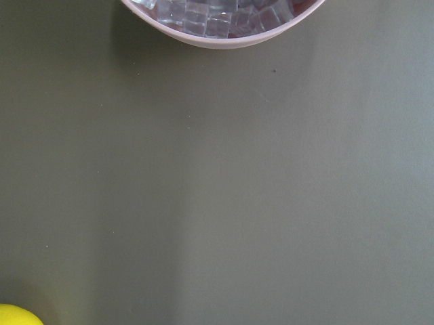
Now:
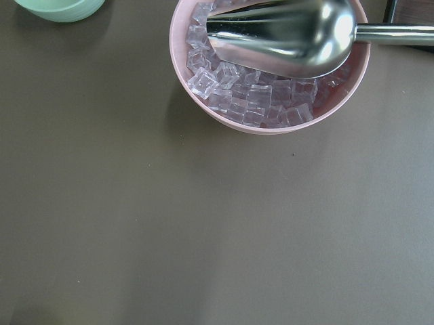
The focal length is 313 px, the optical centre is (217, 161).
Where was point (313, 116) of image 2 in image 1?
[294, 15]
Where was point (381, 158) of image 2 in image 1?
[380, 62]
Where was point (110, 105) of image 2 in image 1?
[39, 35]
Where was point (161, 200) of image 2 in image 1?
[123, 145]
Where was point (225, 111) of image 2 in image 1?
[180, 23]
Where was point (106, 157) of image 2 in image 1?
[47, 102]
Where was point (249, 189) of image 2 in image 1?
[225, 119]
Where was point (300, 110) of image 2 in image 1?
[276, 9]
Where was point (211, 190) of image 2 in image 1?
[181, 126]
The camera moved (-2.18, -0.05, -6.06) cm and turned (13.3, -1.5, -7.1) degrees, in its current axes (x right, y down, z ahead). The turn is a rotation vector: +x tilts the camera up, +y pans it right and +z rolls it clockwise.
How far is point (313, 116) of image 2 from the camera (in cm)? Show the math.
Match in image 1: (294, 15)
Lens distortion: small
Corrected for the turn = (294, 15) rotated by (-13.3, 1.5, 7.1) degrees = (309, 105)
Shift in y = 105 - 116 = -11 px
Pixels from centre = 105 - 161 = -56 px
Depth = (focal length * move down - pixels from centre * move ahead) / shift = (313 * (-0.05) - (-56) * (-6.06)) / (-11) = (-15.65 - 339.36) / (-11) = -355.01 / (-11) = 32.3 cm
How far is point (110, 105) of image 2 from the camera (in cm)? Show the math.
Match in image 1: (39, 35)
Lens distortion: small
Corrected for the turn = (39, 35) rotated by (-13.3, 1.5, 7.1) degrees = (72, 96)
Shift in x = 72 - 110 = -38 px
Pixels from centre = 72 - 217 = -145 px
Depth = (focal length * move right - pixels from centre * move ahead) / shift = (313 * (-2.18) - (-145) * (-6.06)) / (-38) = (-682.34 - 878.7) / (-38) = -1561.04 / (-38) = 41.1 cm
